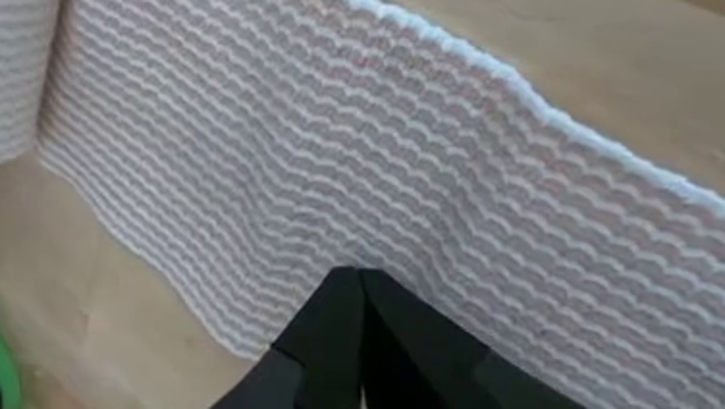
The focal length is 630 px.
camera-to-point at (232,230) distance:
12cm
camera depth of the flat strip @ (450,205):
10cm
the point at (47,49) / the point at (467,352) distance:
11cm
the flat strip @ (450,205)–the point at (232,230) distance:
4cm
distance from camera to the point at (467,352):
8cm
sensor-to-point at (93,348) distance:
16cm
